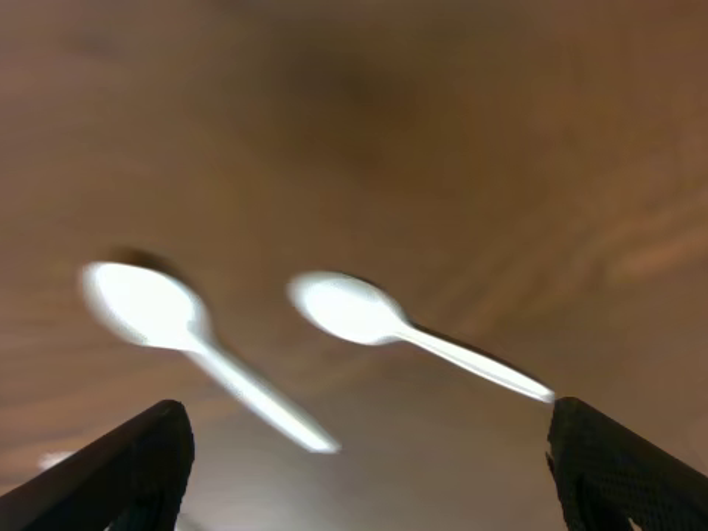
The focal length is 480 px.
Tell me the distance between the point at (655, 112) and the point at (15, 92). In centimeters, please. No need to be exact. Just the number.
43
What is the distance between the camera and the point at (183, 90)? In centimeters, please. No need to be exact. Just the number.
31
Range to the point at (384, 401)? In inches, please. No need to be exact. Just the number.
12
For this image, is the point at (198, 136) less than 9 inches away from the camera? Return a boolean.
False
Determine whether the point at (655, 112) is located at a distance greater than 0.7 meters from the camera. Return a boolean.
False
